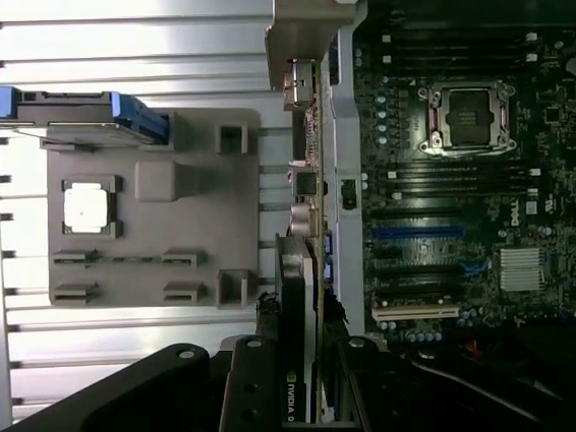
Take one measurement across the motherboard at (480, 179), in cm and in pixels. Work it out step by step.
Real span ≈ 30.7 cm
Opposite edges: (480, 29), (480, 325)
Span in the image = 325 - 29 = 296 px
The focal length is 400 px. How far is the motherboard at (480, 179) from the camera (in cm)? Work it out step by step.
Depth = focal length * real span / span in the image = 400 * 30.7 / 296 = 41.5 cm
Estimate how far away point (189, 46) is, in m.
0.420
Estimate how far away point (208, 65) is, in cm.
42.2
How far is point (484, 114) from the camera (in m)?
0.410
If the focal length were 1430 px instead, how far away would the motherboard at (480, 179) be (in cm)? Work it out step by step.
Depth = focal length * real span / span in the image = 1430 * 30.7 / 296 = 148.3 cm
